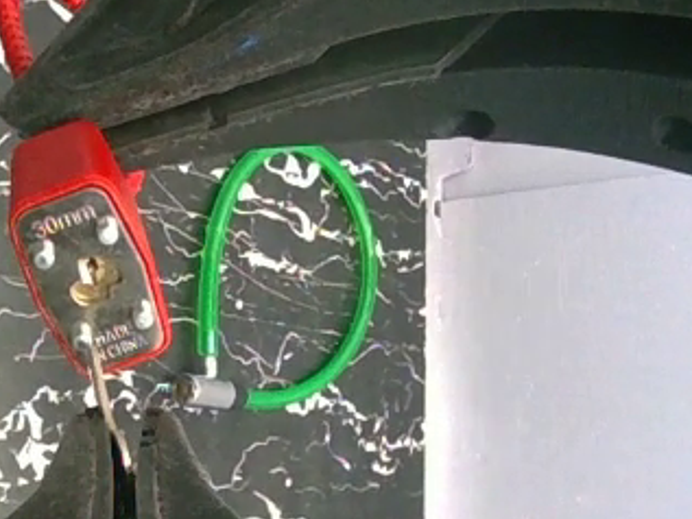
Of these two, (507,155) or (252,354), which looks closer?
(252,354)

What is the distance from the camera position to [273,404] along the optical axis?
0.67 meters

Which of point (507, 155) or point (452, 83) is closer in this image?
point (452, 83)

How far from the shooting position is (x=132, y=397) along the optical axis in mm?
559

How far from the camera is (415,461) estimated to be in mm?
831

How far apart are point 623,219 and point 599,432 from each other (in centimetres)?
17.0

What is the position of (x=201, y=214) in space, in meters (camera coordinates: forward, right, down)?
(0.627, -0.096, -0.030)

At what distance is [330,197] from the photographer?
758 mm

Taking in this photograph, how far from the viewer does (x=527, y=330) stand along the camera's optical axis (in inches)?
33.13

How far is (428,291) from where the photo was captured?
87.4cm

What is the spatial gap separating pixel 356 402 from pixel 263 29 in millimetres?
632

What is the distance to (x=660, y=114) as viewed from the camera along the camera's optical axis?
0.16 metres

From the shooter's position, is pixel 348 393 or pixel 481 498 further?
pixel 481 498

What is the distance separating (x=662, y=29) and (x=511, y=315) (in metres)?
0.71

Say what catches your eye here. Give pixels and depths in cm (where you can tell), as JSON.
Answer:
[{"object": "silver key", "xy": [94, 367], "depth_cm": 14.9}, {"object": "green cable lock", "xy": [282, 278]}]

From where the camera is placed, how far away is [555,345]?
0.83 meters

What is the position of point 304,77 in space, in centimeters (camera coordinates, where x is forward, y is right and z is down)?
(16.3, -0.8, -3.1)

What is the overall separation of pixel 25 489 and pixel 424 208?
19.31 inches
